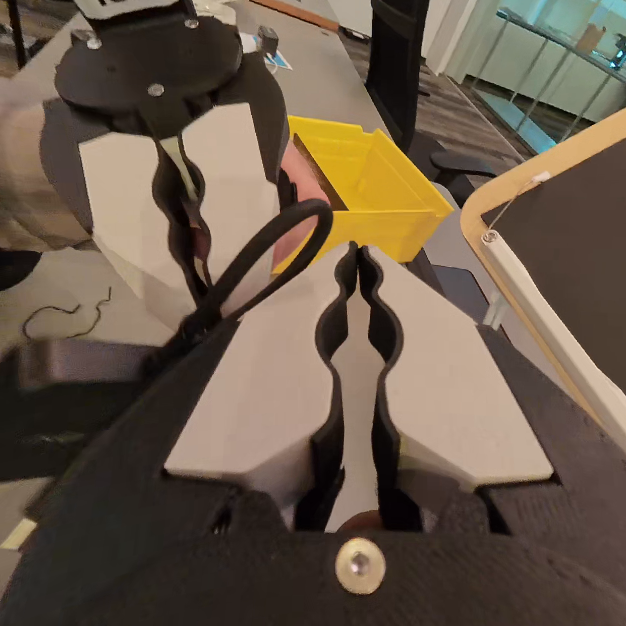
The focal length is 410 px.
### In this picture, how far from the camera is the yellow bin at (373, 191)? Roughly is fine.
25 inches.

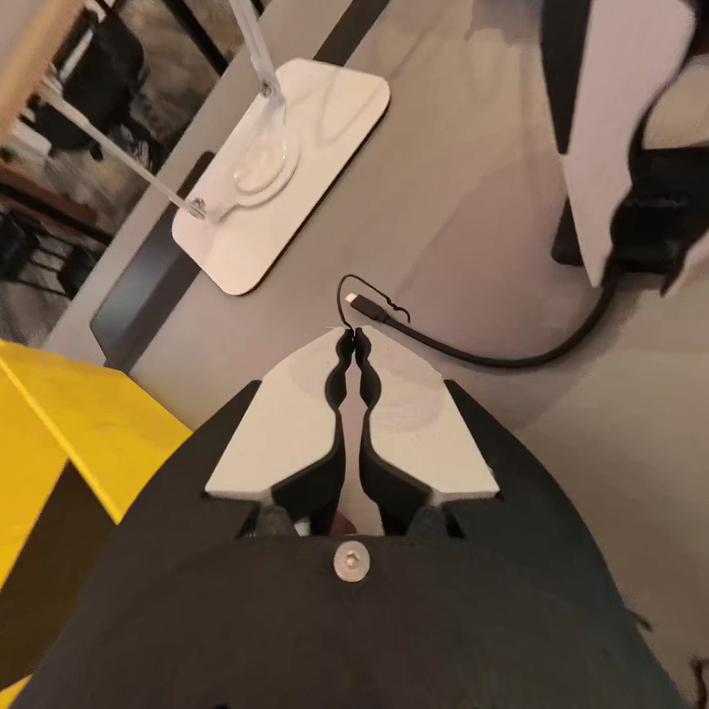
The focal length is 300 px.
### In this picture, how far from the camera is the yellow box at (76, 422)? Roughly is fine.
7 inches.

